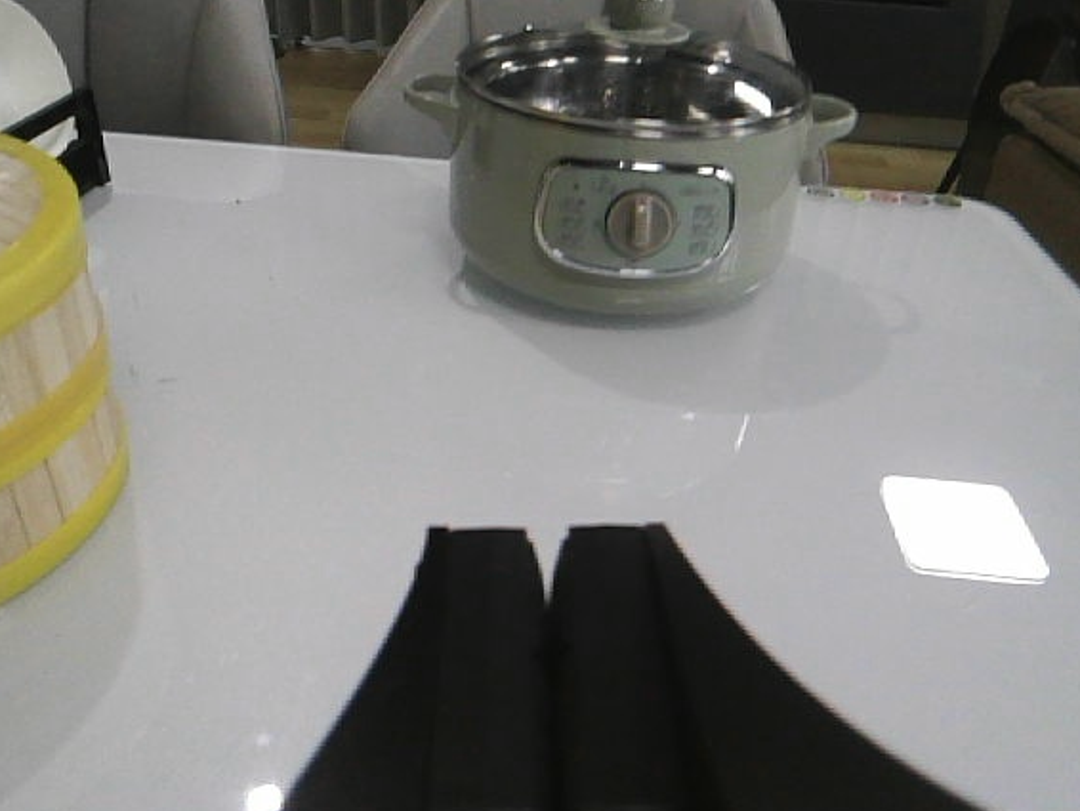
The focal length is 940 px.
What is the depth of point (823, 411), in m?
0.55
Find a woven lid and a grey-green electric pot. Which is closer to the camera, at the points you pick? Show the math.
Woven lid: at (6, 212), depth ≈ 38.3 cm
Grey-green electric pot: at (626, 172), depth ≈ 54.1 cm
Depths: 38.3 < 54.1
Closer: woven lid
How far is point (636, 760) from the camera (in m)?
0.08
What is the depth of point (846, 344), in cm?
61.7
